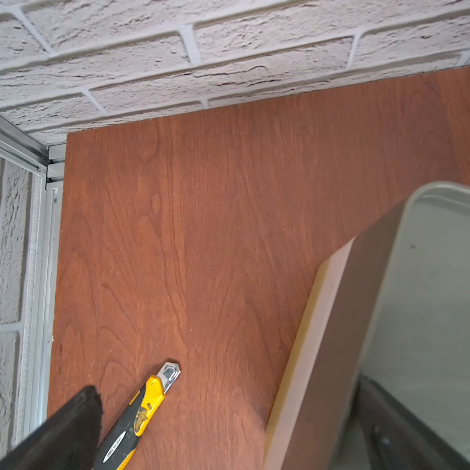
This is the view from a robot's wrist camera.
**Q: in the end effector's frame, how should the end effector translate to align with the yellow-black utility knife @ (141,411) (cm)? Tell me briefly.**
Correction is 10.2 centimeters left and 21.0 centimeters down.

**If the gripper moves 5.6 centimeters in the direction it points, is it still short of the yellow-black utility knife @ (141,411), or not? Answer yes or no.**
Yes.

